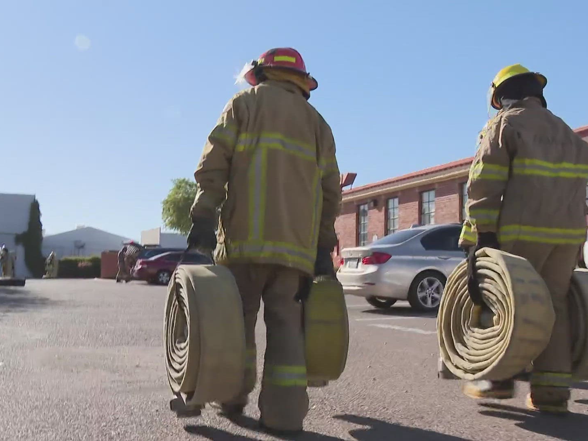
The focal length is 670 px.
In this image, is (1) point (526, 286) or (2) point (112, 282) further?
(2) point (112, 282)

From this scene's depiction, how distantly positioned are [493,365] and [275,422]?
114 cm

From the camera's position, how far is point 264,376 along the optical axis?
3226 mm

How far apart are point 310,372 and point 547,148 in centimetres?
183

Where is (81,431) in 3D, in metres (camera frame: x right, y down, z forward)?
(-1.04, 1.03, 3.31)

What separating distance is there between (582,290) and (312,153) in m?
1.71

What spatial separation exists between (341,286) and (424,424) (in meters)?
0.85

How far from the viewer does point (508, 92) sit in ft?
13.1

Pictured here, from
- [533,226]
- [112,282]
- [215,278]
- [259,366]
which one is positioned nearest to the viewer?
[215,278]

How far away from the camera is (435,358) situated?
5.74 meters

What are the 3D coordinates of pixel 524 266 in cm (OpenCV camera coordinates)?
(119, 24, 342)

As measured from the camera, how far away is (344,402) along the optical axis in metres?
3.98

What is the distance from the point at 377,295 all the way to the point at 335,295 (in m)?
7.29

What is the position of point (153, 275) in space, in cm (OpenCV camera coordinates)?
(-525, 206, 2534)

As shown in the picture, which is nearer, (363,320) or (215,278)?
(215,278)

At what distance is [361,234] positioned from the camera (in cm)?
3030

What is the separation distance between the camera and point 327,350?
3400 mm

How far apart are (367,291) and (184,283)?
7.75 meters

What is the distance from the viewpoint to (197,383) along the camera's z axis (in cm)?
294

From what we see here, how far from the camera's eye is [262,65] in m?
3.54

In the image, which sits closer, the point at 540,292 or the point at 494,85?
the point at 540,292

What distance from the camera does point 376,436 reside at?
3.28 metres

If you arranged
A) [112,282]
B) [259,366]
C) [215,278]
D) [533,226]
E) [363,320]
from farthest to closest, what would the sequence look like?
[112,282]
[363,320]
[259,366]
[533,226]
[215,278]
